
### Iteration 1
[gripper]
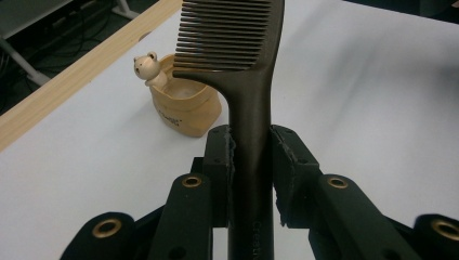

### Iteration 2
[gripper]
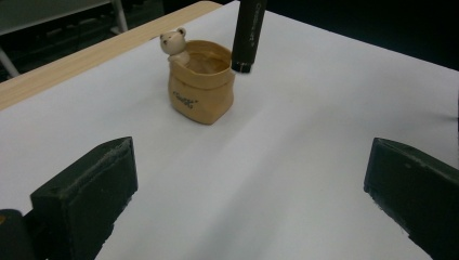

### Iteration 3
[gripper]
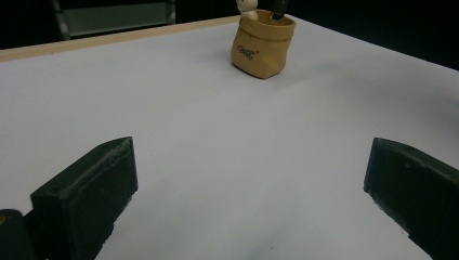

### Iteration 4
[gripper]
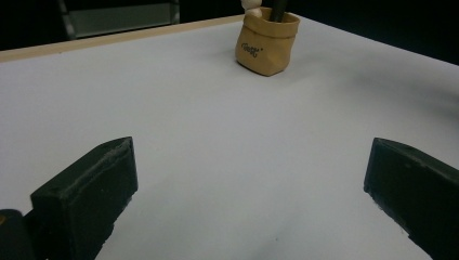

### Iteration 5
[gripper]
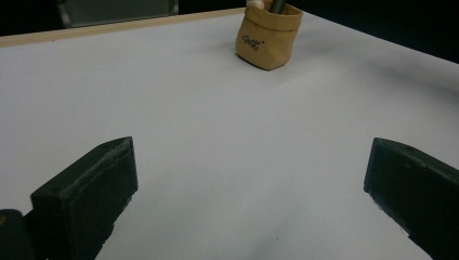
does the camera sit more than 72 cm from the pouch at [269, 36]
No
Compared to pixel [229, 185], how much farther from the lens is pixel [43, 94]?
I'd say 4.9 cm.
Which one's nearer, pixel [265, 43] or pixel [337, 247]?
Closer: pixel [337, 247]
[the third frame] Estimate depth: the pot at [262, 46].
It's 31.8 cm away.
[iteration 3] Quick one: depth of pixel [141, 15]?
Maybe 170.0 cm.
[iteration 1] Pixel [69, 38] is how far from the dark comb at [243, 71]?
Around 197.3 cm.
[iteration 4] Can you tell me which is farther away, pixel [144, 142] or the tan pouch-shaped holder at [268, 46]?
The farther one is the tan pouch-shaped holder at [268, 46].
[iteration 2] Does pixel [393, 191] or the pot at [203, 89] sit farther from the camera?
That would be the pot at [203, 89].
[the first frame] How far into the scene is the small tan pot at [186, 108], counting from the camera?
Roughly 25.4 cm from the viewpoint.
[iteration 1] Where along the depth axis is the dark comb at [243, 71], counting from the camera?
The camera is 9.0 cm from the dark comb at [243, 71].
